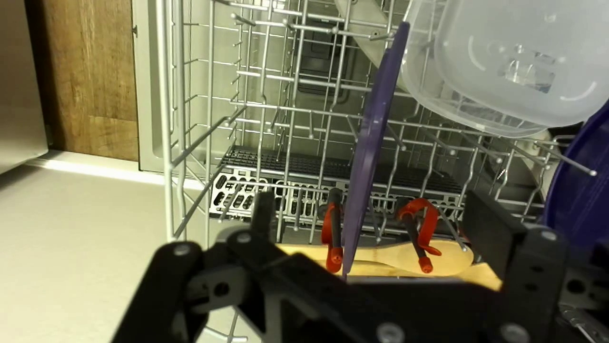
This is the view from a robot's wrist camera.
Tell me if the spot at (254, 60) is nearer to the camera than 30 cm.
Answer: No
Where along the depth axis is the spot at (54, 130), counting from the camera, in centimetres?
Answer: ~93 cm
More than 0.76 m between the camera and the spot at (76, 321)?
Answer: No
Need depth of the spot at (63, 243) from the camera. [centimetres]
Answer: ~63 cm
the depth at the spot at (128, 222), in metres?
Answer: ~0.72 m
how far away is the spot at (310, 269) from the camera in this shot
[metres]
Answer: ~0.09 m
